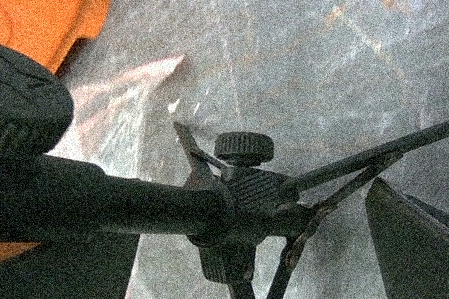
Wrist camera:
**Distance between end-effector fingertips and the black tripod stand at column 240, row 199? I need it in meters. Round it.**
roughly 0.03 m

